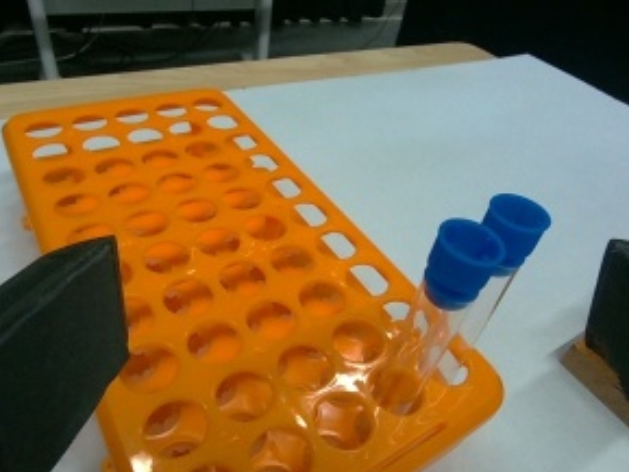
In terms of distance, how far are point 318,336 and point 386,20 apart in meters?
2.855

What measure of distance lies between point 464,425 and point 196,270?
110 mm

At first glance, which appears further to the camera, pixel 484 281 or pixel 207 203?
pixel 207 203

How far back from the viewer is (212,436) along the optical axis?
137 millimetres

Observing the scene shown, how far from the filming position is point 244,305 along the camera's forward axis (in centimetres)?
17.4

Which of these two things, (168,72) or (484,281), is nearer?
(484,281)

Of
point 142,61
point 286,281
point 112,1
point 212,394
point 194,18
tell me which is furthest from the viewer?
point 194,18

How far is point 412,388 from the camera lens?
15.2 centimetres

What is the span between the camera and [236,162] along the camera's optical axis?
0.792 ft

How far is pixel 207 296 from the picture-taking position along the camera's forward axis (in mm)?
177

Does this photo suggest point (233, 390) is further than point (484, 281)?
Yes

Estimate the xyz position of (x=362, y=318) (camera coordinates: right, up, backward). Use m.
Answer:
(0.018, -0.031, -0.179)

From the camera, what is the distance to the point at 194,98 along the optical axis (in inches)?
11.24

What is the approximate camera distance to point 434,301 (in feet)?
0.400

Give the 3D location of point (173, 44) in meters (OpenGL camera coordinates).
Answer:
(-0.604, 0.817, -2.008)

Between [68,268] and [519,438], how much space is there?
0.201m

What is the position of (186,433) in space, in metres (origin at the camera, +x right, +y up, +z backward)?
(-0.038, -0.059, -0.139)

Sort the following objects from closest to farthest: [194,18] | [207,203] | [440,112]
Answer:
1. [207,203]
2. [440,112]
3. [194,18]

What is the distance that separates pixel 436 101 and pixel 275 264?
0.322 m

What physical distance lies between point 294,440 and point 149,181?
0.449 feet

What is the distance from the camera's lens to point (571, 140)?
437 millimetres

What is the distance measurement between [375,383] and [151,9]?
1.733 m

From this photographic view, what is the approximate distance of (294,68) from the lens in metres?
0.511
